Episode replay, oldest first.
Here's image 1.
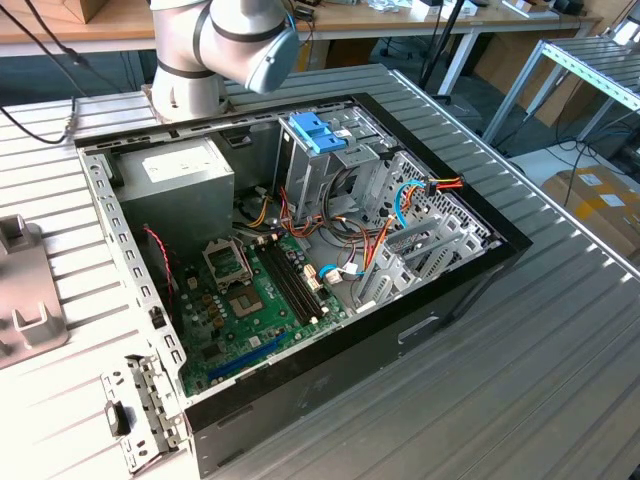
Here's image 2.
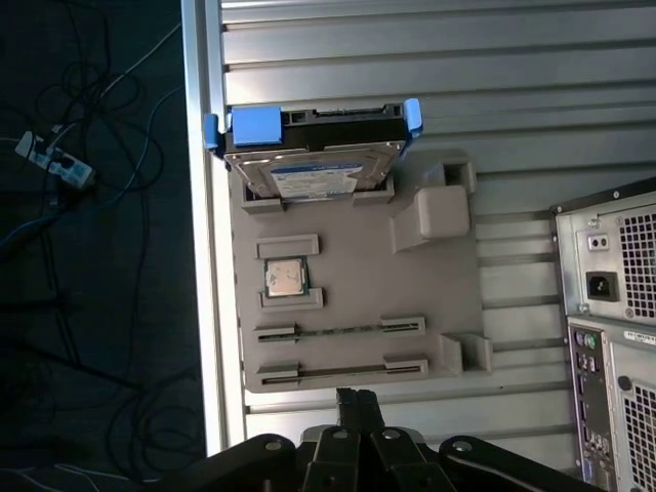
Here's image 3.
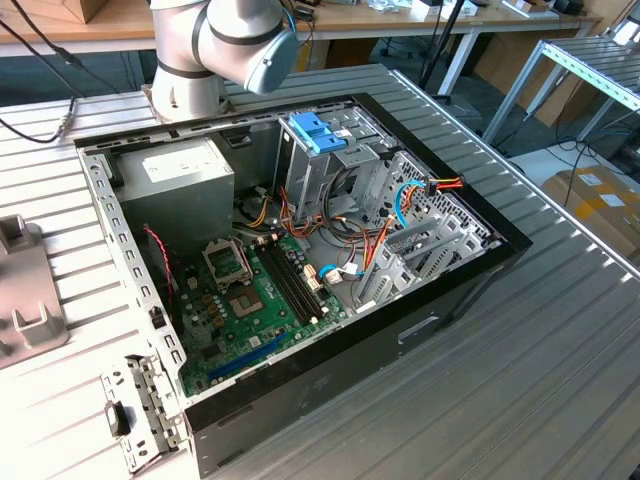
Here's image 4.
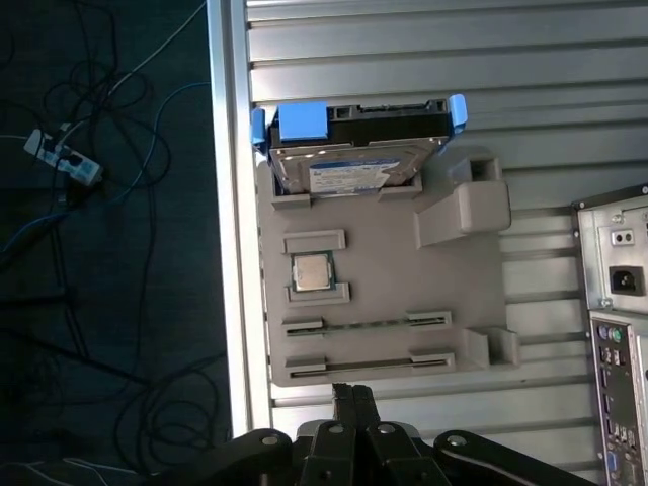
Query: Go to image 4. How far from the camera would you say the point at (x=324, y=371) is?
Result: roughly 345 mm
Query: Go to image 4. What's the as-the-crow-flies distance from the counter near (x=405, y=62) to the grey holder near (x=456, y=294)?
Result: roughly 226 mm
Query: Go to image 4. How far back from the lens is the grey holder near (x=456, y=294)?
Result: roughly 368 mm
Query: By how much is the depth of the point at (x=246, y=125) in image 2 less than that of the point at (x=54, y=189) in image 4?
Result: 949 mm
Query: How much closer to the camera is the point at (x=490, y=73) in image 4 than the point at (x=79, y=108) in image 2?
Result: 826 mm
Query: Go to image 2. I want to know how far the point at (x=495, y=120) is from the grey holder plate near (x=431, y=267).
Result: roughly 153 mm
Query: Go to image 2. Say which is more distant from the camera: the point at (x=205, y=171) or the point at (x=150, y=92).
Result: the point at (x=150, y=92)
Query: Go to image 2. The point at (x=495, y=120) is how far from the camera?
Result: roughly 382 mm
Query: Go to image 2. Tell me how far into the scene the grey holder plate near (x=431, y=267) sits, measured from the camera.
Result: roughly 369 mm
